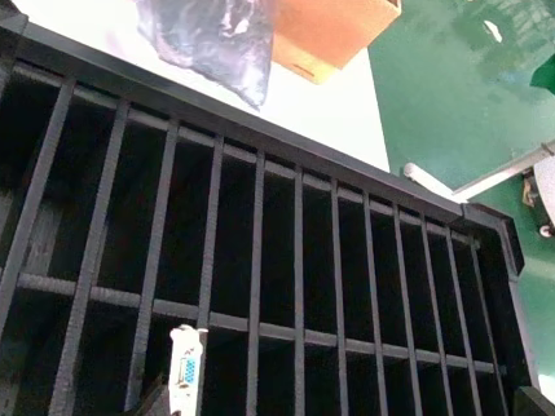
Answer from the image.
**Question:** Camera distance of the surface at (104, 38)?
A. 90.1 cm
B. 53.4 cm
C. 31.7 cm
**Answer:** B

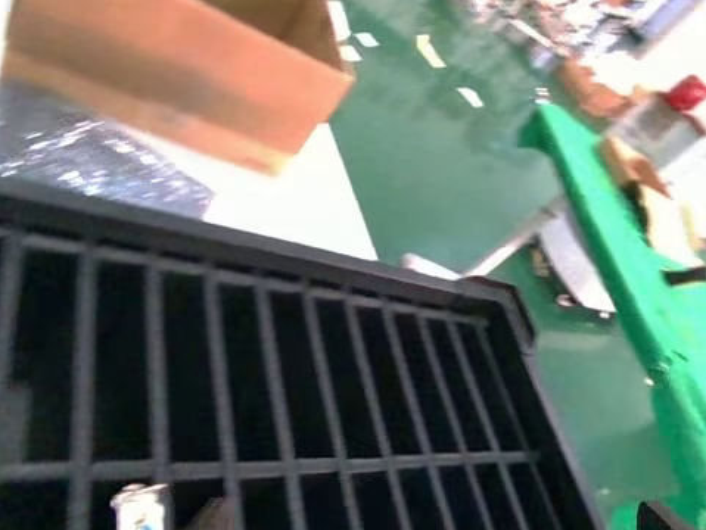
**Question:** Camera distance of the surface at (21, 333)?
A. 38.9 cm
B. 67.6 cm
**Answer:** A

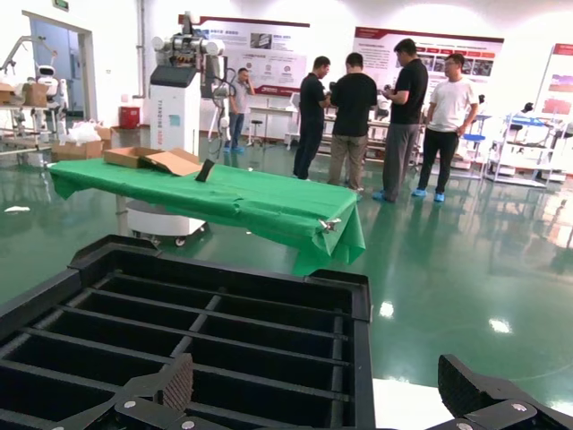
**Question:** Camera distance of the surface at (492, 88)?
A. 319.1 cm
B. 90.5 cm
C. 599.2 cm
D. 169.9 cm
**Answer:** C

